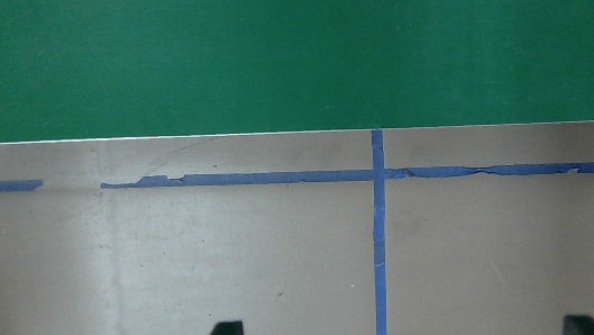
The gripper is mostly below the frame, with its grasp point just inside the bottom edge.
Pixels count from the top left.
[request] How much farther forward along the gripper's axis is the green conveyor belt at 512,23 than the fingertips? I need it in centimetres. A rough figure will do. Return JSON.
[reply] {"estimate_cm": 25}
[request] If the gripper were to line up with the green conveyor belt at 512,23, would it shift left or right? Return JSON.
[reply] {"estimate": "right"}
